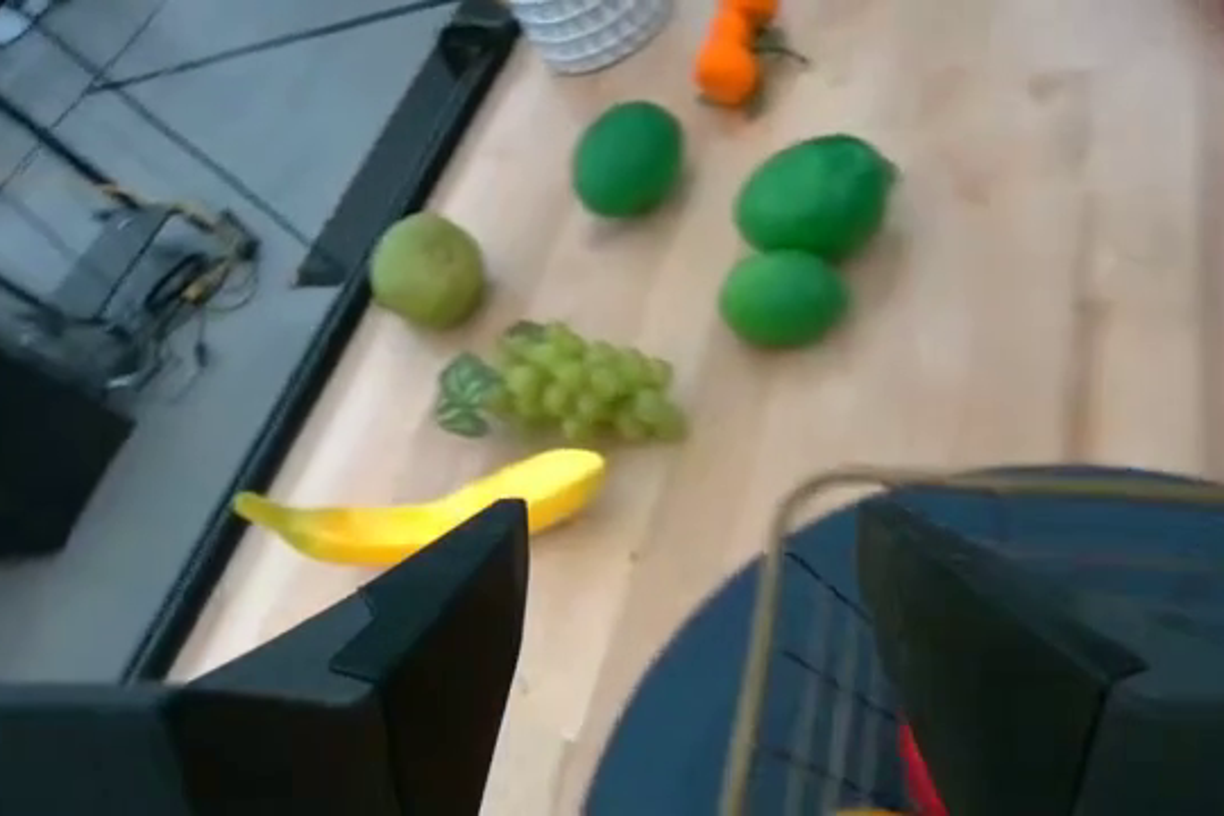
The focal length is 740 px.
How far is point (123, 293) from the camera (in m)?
2.703
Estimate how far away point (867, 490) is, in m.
0.353
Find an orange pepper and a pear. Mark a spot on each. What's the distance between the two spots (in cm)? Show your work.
Orange pepper: at (726, 66), depth: about 50.6 cm
Pear: at (429, 282), depth: about 49.7 cm
Gap across the image: about 25.3 cm
Depth gap = 50.6 - 49.7 = 0.9 cm
Straight-line distance = sqrt(gap across the image^2 + depth gap^2) = sqrt(25.3^2 + 0.9^2) = 25.3 cm
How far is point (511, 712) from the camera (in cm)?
37.0
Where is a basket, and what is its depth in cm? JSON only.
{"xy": [828, 760], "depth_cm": 29.9}
